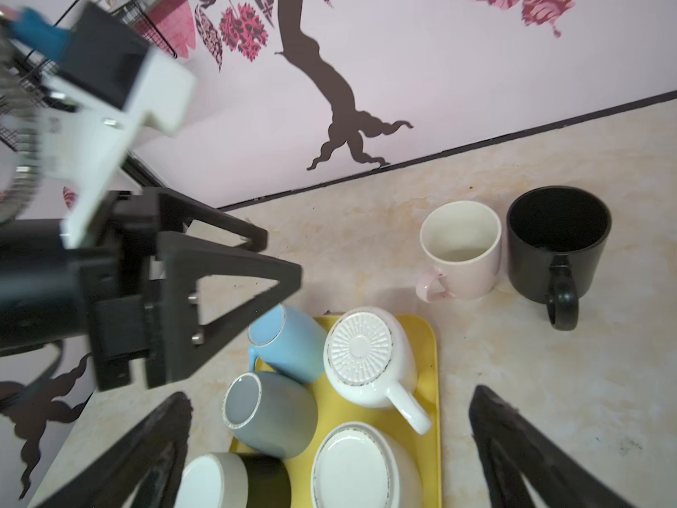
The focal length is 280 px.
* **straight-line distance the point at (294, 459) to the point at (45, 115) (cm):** 38
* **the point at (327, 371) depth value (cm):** 31
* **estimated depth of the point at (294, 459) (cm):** 36
